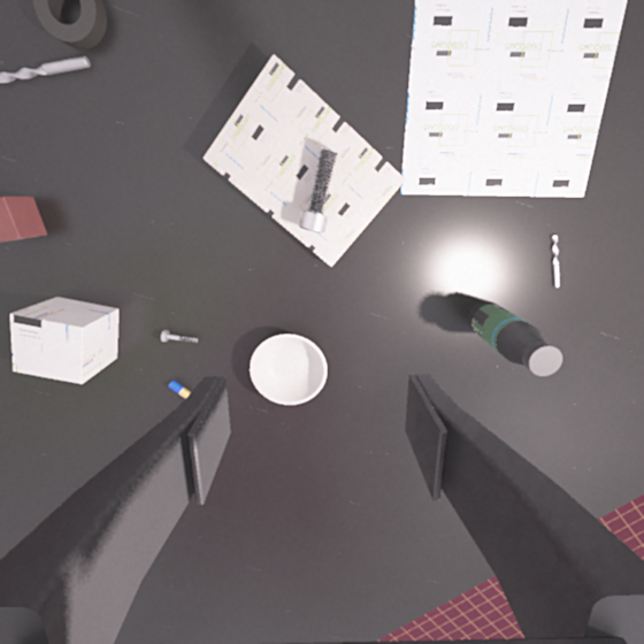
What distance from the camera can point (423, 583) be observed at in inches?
24.28

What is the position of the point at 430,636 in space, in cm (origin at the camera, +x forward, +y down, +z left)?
(155.0, 131.4, -45.4)

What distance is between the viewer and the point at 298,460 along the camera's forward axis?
1.782 feet

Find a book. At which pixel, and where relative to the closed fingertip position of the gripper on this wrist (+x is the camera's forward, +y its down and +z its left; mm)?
(288,160), offset (262, -200, 34)

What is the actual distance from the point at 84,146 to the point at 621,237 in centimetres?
63.0

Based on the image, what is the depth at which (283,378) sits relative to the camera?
1.631 feet

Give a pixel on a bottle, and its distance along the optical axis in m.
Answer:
(514, 338), 0.370 m

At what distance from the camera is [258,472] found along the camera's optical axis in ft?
1.804

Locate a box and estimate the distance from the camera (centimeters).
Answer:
[63, 339], 40.6 centimeters

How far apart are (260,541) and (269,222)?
19.38 inches

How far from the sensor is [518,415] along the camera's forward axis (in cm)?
51.7

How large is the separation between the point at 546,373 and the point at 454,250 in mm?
176

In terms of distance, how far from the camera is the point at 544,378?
19.66 inches

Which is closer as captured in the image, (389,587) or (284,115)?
(284,115)

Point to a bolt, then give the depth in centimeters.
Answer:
(323, 176), 37.5 centimeters

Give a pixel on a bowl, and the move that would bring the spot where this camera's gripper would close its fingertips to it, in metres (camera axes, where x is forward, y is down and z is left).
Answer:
(288, 369), offset (0.363, 0.035, 0.044)

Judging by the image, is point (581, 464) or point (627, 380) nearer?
point (627, 380)

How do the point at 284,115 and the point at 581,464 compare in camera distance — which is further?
the point at 581,464

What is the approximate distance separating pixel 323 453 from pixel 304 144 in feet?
1.335

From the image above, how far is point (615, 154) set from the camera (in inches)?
16.29

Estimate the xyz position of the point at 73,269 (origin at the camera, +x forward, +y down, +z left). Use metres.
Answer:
(0.458, -0.065, 0.308)

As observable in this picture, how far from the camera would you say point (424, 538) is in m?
0.587

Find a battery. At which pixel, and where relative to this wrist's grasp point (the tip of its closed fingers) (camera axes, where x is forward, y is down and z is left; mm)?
[179,389], offset (367, 61, 189)
